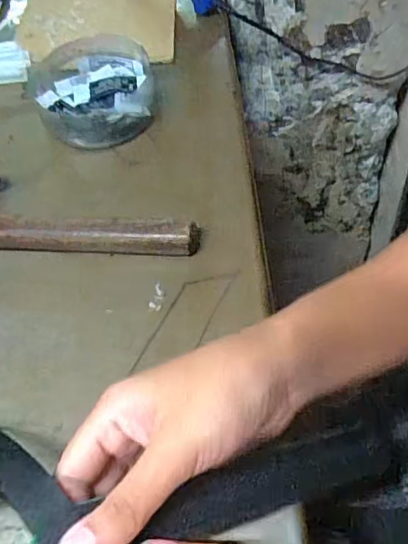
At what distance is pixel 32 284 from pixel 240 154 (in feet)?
0.594

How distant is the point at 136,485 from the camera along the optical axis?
0.714 ft

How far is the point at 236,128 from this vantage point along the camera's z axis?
1.373 feet

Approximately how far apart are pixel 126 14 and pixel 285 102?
203mm

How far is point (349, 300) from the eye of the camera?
0.869 feet

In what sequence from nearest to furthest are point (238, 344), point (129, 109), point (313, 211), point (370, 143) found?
point (238, 344), point (129, 109), point (370, 143), point (313, 211)

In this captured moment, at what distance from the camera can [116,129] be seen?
40.9 centimetres

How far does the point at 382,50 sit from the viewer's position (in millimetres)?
524

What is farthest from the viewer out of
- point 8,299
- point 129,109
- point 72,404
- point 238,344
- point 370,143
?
point 370,143

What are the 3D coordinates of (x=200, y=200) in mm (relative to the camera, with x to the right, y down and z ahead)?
(-3, -54, 382)

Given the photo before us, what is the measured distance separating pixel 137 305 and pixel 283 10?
0.348 meters

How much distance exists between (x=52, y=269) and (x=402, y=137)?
0.508m

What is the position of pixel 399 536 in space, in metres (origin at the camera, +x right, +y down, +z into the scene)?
(0.130, 0.173, 0.355)

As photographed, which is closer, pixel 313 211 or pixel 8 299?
pixel 8 299

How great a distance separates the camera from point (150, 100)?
16.80 inches

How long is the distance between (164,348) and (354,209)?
539 mm

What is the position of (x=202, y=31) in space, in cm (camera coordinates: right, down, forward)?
(-0.1, -24.2, 49.8)

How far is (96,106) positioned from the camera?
42.3cm

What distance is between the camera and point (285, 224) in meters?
0.811

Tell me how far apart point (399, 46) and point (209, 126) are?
0.254m

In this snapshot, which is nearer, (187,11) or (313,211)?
(187,11)

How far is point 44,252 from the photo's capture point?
365 millimetres

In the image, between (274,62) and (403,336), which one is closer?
(403,336)
